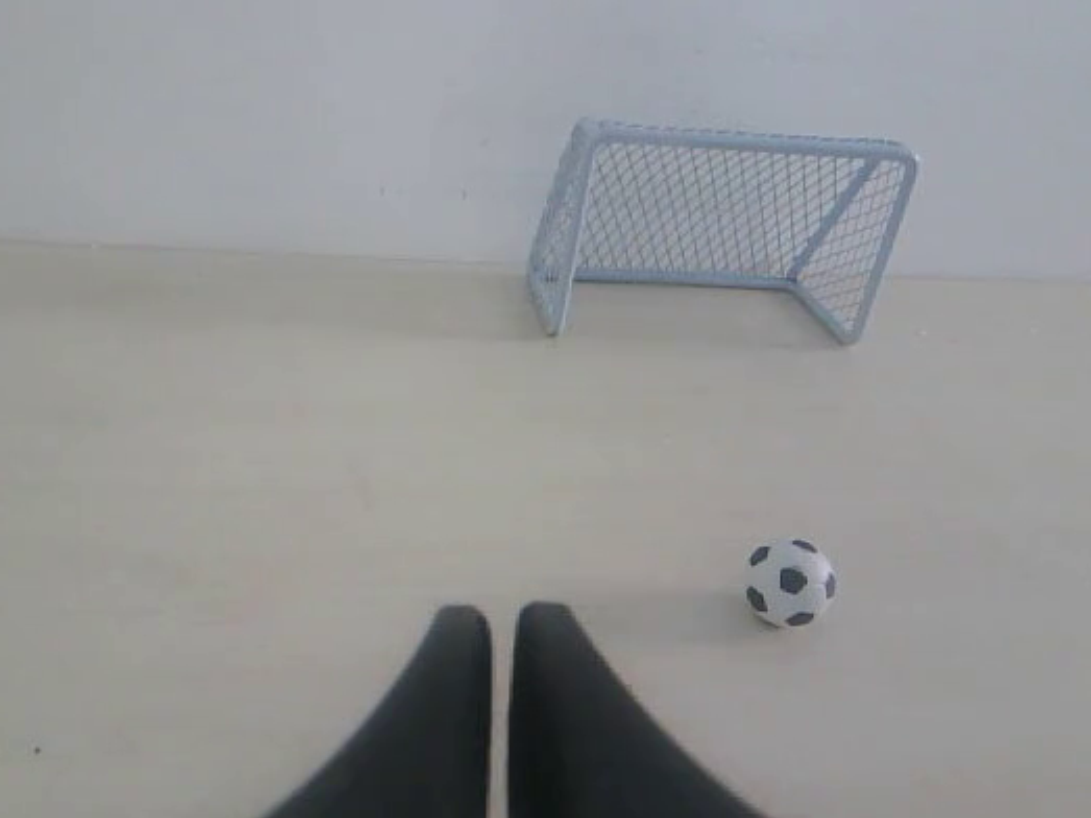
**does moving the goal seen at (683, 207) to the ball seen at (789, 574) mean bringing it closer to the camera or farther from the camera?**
closer

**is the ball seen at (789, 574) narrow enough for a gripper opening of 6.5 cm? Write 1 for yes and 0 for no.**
1

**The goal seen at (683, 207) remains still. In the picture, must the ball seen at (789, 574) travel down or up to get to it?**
up

